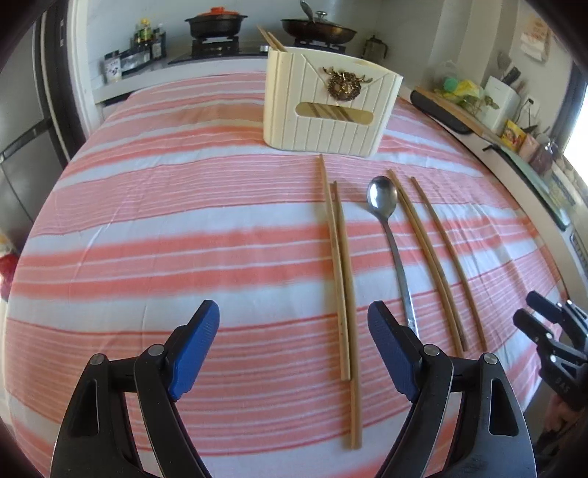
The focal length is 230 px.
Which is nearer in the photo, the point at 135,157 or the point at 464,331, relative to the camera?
the point at 464,331

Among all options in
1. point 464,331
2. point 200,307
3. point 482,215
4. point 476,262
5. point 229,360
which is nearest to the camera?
point 200,307

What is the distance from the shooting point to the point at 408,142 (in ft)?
1.128

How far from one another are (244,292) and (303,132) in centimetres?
19.7

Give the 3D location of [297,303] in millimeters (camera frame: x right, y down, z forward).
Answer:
(4, 41, 151)

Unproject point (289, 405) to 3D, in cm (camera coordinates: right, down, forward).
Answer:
(-0.2, 9.5, 10.8)

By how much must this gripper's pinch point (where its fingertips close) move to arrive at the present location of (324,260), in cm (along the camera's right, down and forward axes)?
(2.5, -2.2, 4.4)

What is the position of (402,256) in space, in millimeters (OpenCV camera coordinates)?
(98, 12, 186)

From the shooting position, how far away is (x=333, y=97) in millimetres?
211

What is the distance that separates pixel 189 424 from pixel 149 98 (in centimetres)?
61.1

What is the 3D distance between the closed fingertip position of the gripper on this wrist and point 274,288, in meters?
0.028

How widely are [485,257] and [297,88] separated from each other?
29.6 centimetres

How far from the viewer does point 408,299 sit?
159 mm

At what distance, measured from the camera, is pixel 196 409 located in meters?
0.098

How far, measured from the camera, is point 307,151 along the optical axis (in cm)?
27.2

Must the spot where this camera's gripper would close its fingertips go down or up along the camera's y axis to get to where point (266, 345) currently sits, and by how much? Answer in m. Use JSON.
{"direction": "down", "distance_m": 0.028}

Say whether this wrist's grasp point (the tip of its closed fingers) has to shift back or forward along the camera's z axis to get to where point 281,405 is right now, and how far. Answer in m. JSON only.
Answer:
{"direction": "back", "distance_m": 0.023}

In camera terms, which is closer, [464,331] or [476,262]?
[464,331]

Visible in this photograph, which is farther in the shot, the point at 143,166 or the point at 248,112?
the point at 248,112

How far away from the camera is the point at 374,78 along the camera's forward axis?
0.627ft

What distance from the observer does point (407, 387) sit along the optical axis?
6.1 cm

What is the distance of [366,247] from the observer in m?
0.187

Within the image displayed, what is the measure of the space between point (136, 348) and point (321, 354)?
0.403ft

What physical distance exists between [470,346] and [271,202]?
0.225m

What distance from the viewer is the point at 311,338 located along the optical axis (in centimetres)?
13.7

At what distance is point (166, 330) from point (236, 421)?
0.073 m

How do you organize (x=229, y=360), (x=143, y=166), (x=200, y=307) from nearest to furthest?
1. (x=200, y=307)
2. (x=229, y=360)
3. (x=143, y=166)
